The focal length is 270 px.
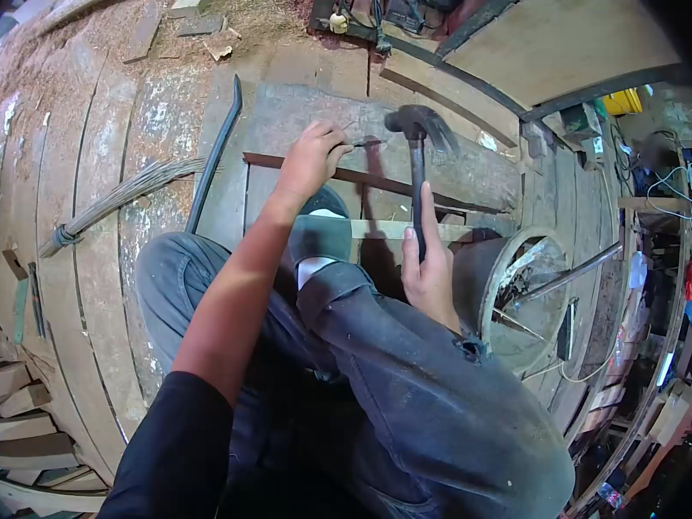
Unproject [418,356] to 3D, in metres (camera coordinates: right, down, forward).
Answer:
(0.068, 0.089, 0.229)

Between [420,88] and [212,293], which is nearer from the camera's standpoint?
[212,293]

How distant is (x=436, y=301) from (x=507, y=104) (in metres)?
0.57

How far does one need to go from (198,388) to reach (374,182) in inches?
16.50

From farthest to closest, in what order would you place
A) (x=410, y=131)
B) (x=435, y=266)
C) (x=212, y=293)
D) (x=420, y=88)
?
(x=420, y=88), (x=435, y=266), (x=410, y=131), (x=212, y=293)

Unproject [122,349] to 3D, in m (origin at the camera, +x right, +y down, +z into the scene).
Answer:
(-0.509, 0.206, 0.422)

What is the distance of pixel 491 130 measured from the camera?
535 millimetres

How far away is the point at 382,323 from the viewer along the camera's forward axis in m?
0.28

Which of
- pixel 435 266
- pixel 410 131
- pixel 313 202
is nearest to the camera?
pixel 410 131

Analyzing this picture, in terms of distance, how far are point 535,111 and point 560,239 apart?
1.386 feet

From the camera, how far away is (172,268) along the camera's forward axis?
0.30 metres

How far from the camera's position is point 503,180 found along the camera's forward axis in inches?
19.04

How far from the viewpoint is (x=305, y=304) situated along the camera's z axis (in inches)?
15.29

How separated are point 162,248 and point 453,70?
669 mm

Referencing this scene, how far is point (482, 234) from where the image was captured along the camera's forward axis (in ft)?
1.90

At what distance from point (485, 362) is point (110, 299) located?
0.67 meters

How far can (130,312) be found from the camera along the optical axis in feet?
1.40

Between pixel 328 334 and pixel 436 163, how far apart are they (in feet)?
1.14

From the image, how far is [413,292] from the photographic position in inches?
12.46

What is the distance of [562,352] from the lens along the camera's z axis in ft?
2.23

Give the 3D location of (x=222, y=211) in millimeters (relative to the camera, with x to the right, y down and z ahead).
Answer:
(-226, -89, 447)

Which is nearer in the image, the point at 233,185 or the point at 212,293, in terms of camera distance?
the point at 212,293
